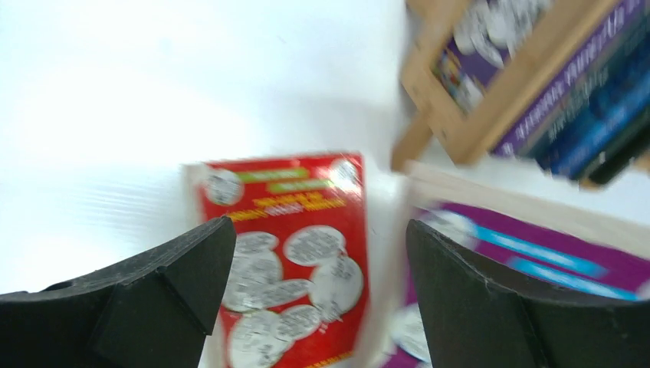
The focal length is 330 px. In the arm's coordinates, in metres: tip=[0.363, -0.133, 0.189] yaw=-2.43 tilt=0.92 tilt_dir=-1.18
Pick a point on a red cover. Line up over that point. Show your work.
Red cover: at (295, 245)
Spot straight below the gripper: (276, 208)
Gap right in the picture ≈ 0.015 m
Gap up in the picture ≈ -0.027 m
Picture right, in the arm's axes = (cos(yaw), sin(yaw)) = (cos(-2.43), sin(-2.43)) = (-0.757, -0.653)
Picture up, in the arm's axes = (-sin(yaw), cos(yaw)) = (0.653, -0.757)
Move = gap right * picture right + gap up * picture up = 0.015 * (-0.757, -0.653) + (-0.027) * (0.653, -0.757) = (-0.029, 0.011) m
Goal = tip + move = (0.363, -0.133) + (-0.029, 0.011) = (0.334, -0.122) m
Length of the move = sqrt((-0.029)^2 + 0.011^2) = 0.031 m
Lined up before the move (within 0.02 m)? 0.031 >= 0.02, so no
